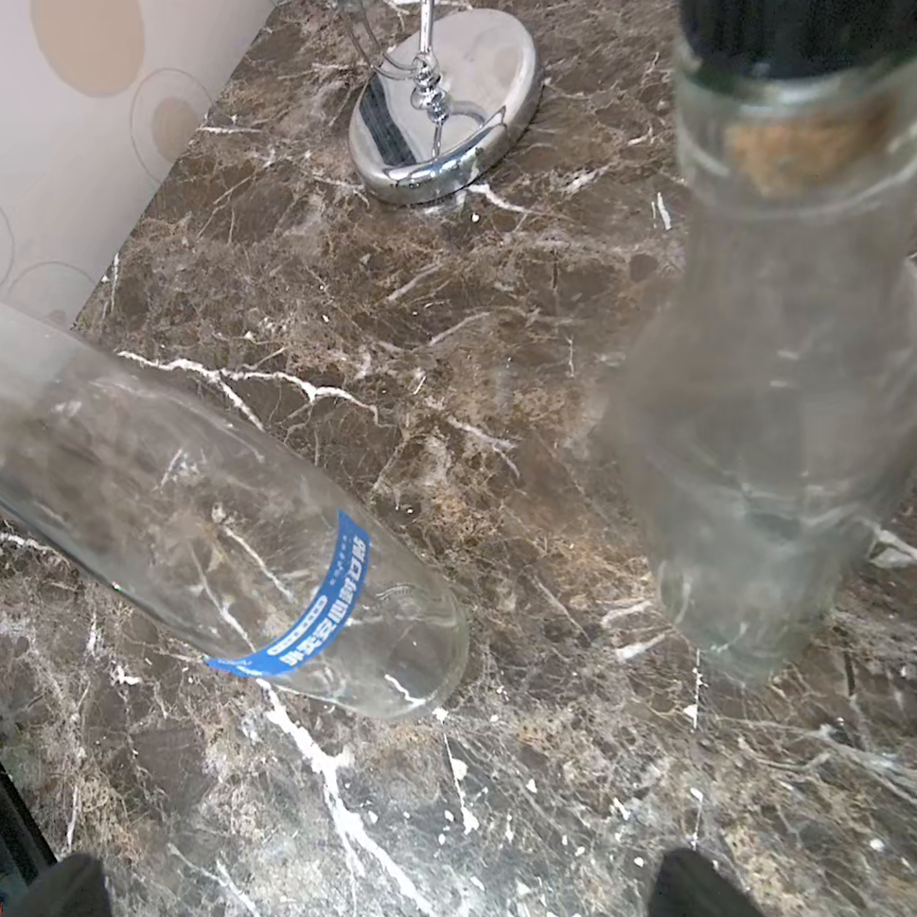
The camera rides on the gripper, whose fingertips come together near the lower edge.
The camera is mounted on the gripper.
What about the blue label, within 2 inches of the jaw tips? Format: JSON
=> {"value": false}
